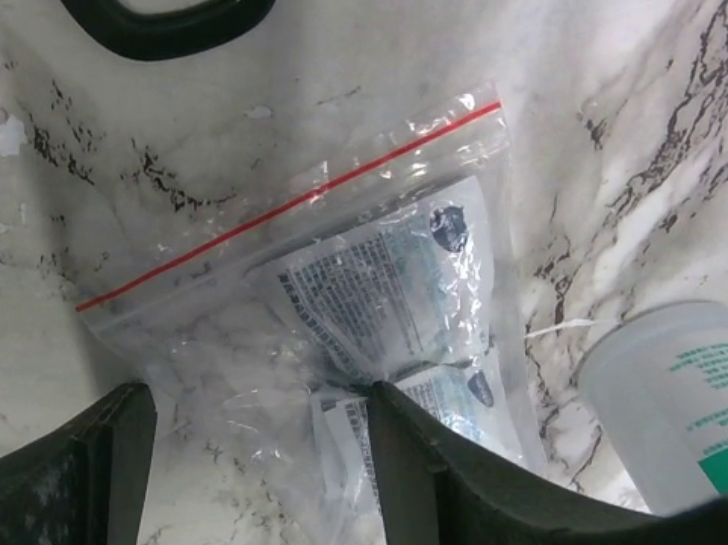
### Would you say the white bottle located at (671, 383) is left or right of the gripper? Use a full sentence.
To line up with the white bottle located at (671, 383), the gripper must shift right.

